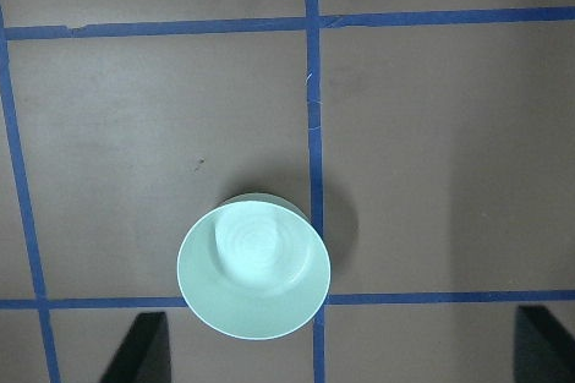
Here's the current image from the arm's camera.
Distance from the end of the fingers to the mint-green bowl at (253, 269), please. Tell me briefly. Around 33.1 centimeters, I'd say.
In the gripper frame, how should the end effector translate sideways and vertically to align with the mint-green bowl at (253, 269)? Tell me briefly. The gripper should go 5.0 centimeters left and 10.3 centimeters down.
